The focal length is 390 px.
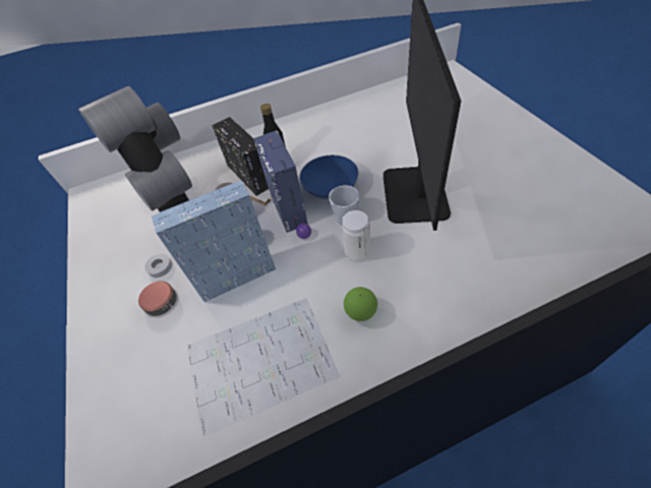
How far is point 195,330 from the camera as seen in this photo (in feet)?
2.987

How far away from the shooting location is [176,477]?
2.372ft

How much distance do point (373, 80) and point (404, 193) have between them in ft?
1.989

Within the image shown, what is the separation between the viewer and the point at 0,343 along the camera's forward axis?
1.865 meters

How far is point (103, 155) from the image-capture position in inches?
49.57

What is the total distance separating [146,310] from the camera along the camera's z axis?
923mm

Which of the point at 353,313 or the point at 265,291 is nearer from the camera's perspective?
the point at 353,313

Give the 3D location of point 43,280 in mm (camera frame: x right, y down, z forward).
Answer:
(-1527, 195, 2084)

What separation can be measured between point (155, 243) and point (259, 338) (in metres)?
0.454

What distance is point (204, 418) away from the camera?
2.572 ft

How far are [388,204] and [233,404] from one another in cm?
64.1

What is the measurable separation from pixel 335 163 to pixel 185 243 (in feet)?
1.830

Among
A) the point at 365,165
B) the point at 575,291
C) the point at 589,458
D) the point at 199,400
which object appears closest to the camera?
the point at 575,291

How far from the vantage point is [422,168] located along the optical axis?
3.058 ft

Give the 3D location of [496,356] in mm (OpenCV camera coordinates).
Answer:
(295, 194, 663)

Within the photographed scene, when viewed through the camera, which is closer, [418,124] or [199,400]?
[199,400]

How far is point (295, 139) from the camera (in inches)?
52.42
